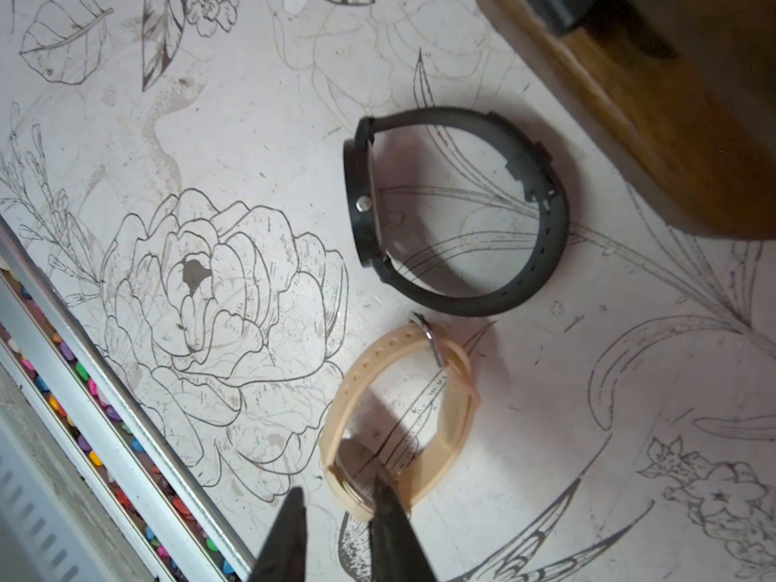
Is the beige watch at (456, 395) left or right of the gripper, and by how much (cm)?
right: 4.1
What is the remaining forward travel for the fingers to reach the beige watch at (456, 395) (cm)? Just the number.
4.6
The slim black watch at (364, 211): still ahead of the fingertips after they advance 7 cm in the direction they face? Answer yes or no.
No
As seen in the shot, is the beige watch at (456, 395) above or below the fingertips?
Above
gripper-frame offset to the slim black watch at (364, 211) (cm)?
right: 0.6, up: 5.7, forward: 4.6
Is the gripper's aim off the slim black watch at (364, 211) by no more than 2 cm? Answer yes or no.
No
